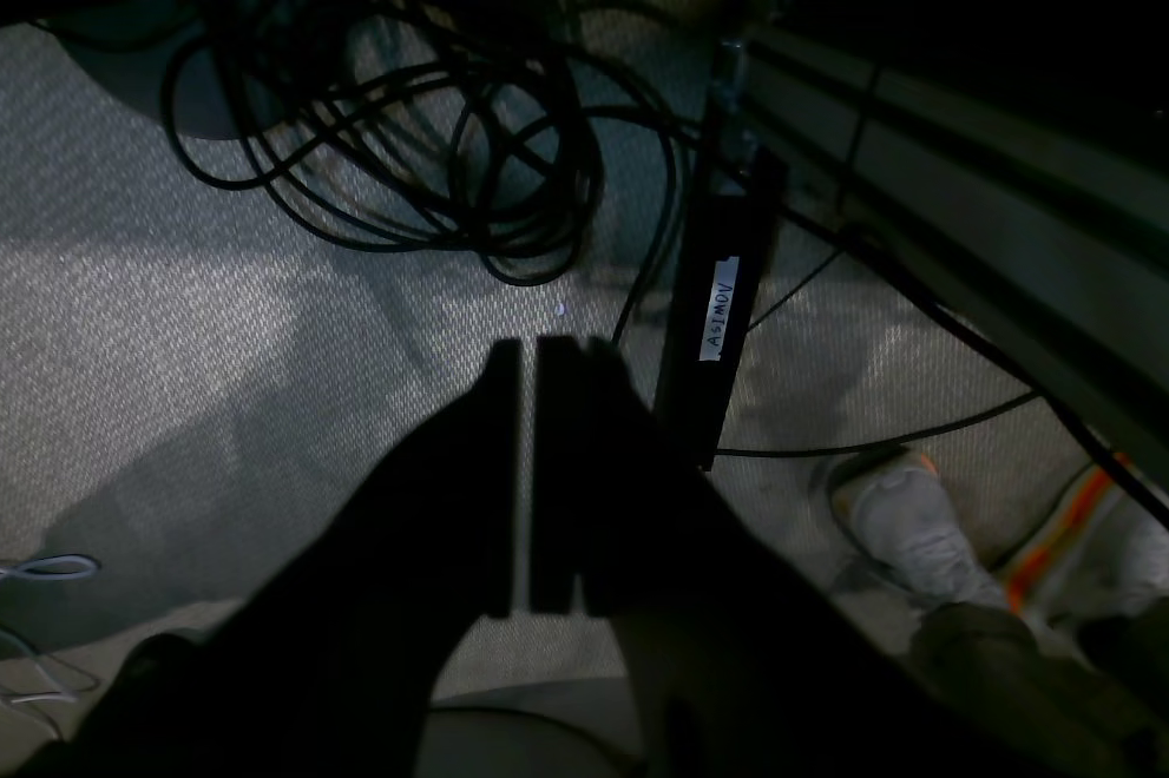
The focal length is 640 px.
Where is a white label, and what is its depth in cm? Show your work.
Position in the image: (724, 278)
Edge pixels: (709, 360), (728, 259)
Size in the image = sqrt((728 - 709)**2 + (360 - 259)**2) = 103 px
Actual size ~ 10.1 cm
Depth = focal length * actual size / size in the image = 640 * 10.1 / 103 = 62.8 cm
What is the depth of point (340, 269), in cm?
66.8
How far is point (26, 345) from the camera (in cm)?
72.8
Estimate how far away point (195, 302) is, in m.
0.69
